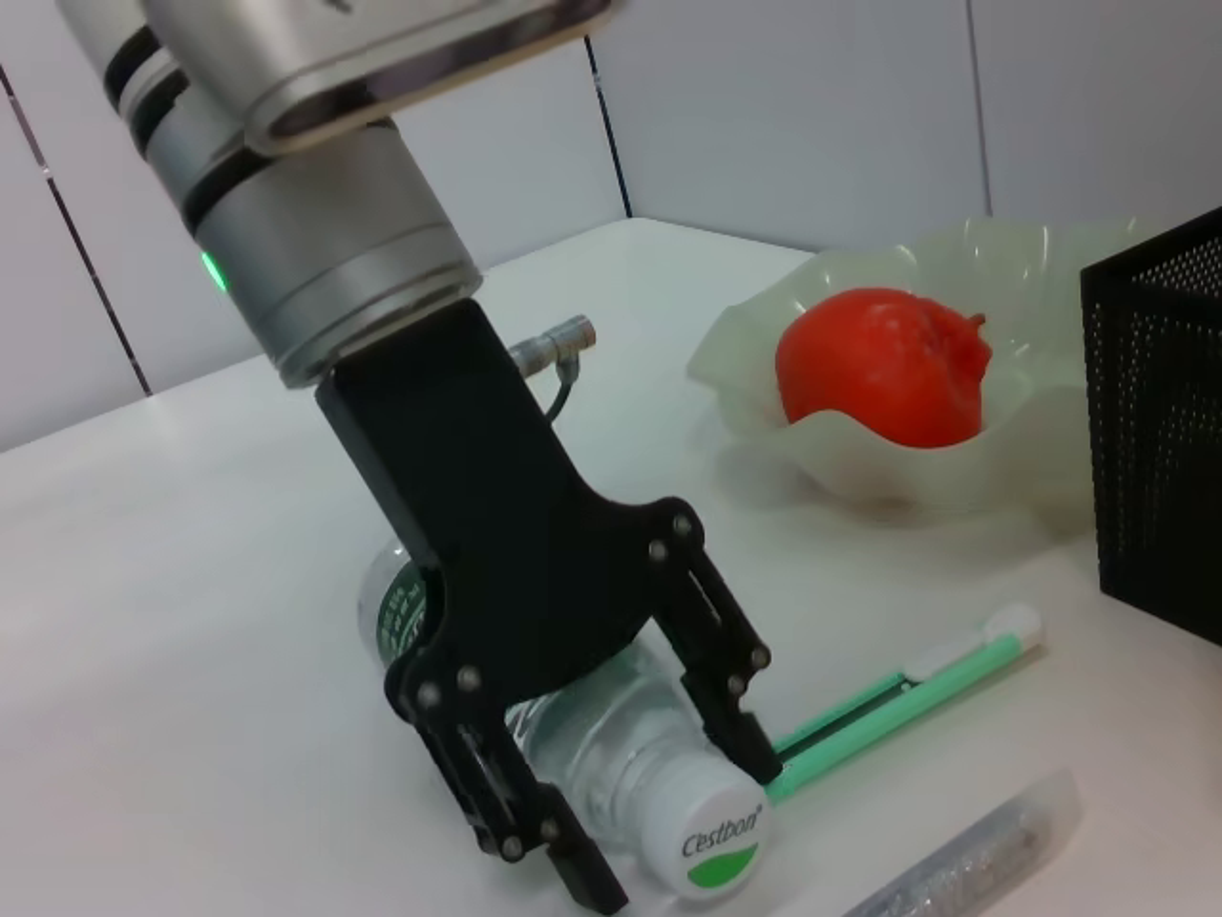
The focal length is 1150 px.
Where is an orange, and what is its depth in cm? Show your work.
Location: (883, 367)
Opposite edges: (780, 341), (980, 385)
Span in pixels = √((980 - 780)² + (385 - 341)²) = 205 px
Actual span ≈ 8.2 cm
Distance = focal length × actual span / span in pixels = 1150 × 8.2 / 205 = 46.0 cm
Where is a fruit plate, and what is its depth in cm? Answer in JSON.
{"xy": [1072, 469], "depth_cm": 40.3}
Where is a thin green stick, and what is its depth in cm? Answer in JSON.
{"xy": [898, 702], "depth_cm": 33.7}
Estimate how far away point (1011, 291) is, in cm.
53.9
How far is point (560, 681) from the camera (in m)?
0.270
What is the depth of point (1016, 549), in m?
0.408
